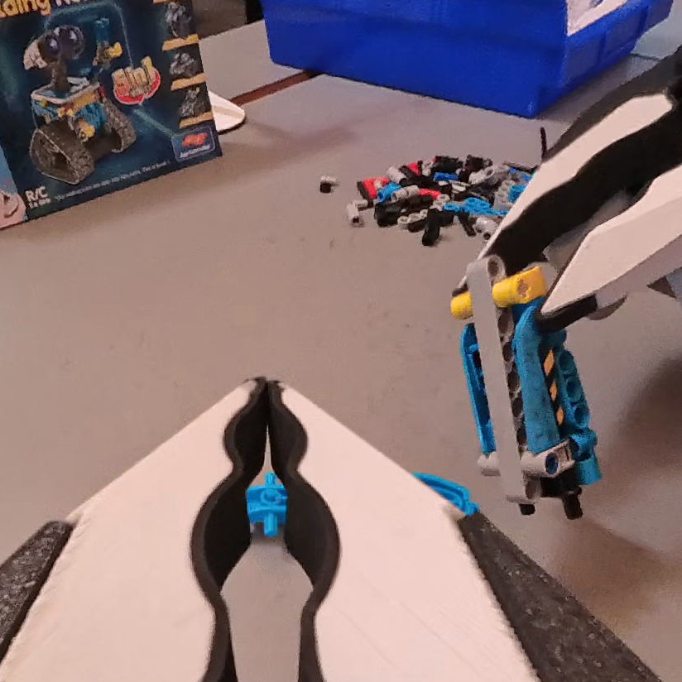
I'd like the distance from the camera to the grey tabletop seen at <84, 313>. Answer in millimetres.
About 350 mm.
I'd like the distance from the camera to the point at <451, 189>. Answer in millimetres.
About 450 mm.
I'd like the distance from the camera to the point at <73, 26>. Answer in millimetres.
About 421 mm.
